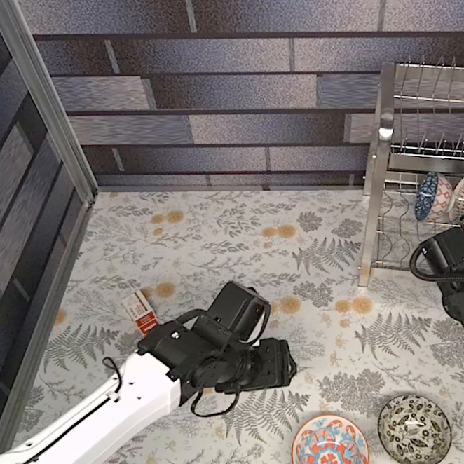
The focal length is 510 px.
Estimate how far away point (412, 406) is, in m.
0.862
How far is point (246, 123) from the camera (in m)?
1.138
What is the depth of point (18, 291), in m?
0.987
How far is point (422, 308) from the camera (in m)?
1.032
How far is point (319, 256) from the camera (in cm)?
111.2
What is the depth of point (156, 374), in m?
0.529
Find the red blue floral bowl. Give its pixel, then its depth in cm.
(329, 454), 83.9 cm
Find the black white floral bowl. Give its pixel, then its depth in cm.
(413, 430), 86.3 cm
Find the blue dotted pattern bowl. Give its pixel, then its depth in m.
(429, 185), 1.159 m
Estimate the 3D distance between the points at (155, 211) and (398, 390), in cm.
68.4
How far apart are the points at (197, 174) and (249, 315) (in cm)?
70.0
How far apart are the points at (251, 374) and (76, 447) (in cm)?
27.0
